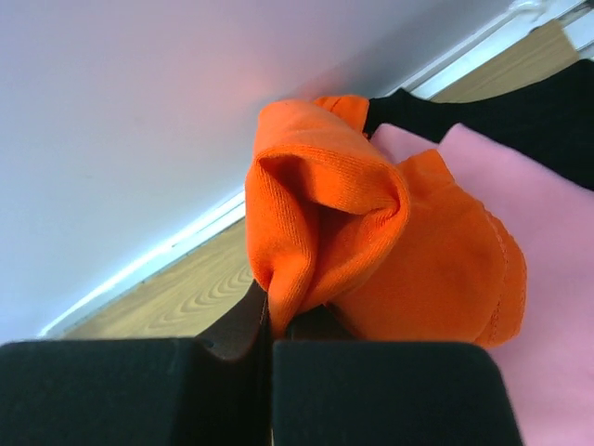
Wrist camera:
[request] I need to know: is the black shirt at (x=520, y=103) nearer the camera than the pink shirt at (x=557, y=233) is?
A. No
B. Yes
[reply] A. No
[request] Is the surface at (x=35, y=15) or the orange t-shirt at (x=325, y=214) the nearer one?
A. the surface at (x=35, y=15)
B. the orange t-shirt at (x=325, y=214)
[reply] B. the orange t-shirt at (x=325, y=214)
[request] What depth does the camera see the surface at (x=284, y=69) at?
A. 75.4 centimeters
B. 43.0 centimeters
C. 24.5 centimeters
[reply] C. 24.5 centimeters
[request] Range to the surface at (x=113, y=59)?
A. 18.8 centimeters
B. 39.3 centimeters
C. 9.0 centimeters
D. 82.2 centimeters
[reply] A. 18.8 centimeters
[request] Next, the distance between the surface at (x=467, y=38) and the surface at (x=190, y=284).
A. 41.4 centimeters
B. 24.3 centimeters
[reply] A. 41.4 centimeters
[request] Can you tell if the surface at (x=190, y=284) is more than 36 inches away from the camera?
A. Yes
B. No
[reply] B. No
